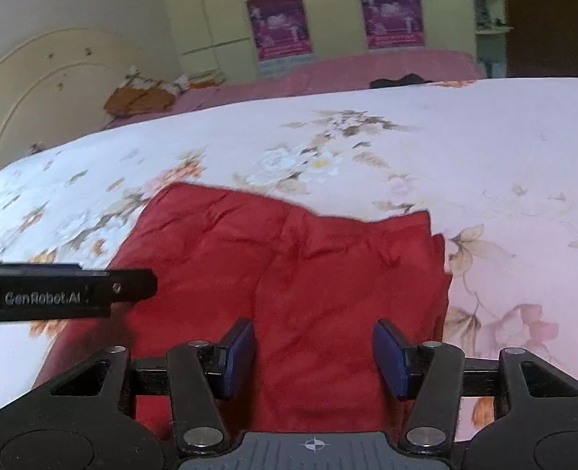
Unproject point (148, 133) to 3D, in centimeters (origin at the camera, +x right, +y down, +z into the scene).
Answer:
(-28.6, -20.2, 71.0)

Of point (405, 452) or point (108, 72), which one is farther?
point (108, 72)

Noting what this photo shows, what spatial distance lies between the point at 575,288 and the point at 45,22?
2041 millimetres

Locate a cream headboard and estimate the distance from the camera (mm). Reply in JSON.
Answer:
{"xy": [36, 88], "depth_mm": 1303}

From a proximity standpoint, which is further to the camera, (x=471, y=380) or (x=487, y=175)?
(x=487, y=175)

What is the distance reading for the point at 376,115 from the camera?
0.543 meters

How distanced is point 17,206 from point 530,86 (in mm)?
989

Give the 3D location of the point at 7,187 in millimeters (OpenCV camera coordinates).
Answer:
(-679, -112, 724)

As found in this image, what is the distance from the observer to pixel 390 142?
46.4cm

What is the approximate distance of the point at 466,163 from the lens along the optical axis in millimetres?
388

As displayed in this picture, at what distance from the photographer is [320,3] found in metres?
2.069

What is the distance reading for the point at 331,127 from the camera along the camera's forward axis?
1.763 feet

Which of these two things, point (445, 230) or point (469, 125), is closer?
point (445, 230)

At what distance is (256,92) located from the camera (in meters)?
1.744

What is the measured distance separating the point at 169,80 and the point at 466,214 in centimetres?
245.9

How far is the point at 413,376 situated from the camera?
0.090 metres

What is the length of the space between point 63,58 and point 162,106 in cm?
60.1

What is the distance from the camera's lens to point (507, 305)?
0.750 feet
